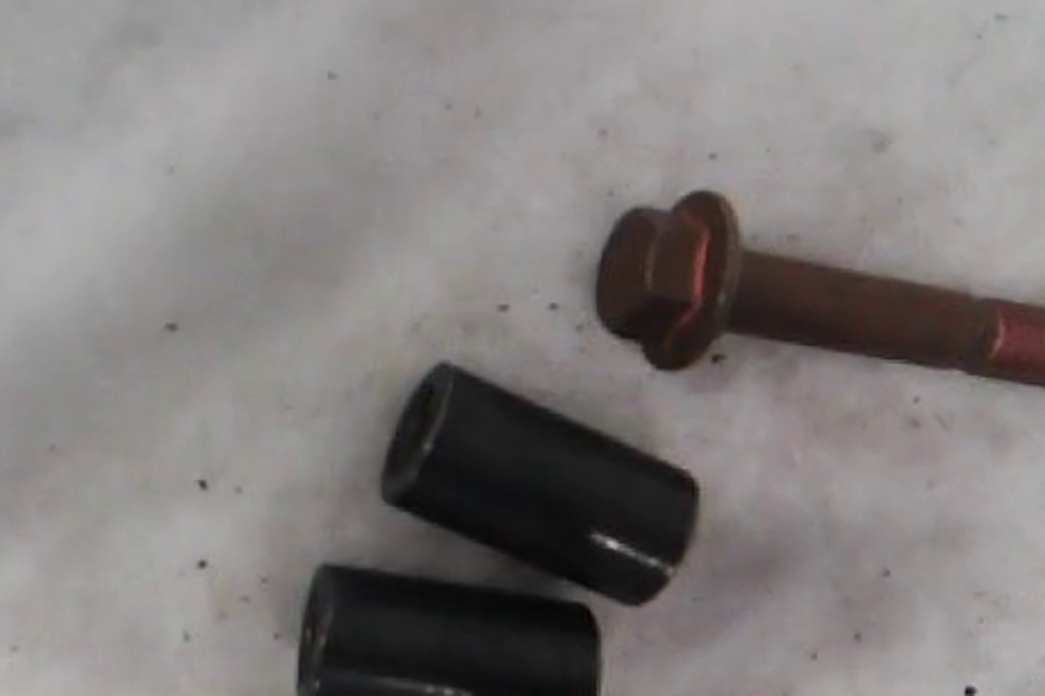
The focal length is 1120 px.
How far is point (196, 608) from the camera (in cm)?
13.8
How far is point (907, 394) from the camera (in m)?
0.145
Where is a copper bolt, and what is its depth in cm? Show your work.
Position in the image: (836, 308)
Edge pixels: (596, 275), (1012, 301)
Span in pixels = sqrt((1012 - 596)^2 + (301 - 275)^2) = 417 px
True span: about 5.2 cm
Depth = focal length * true span / span in pixels = 1120 * 5.2 / 417 = 14.0 cm
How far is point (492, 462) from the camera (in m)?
0.124
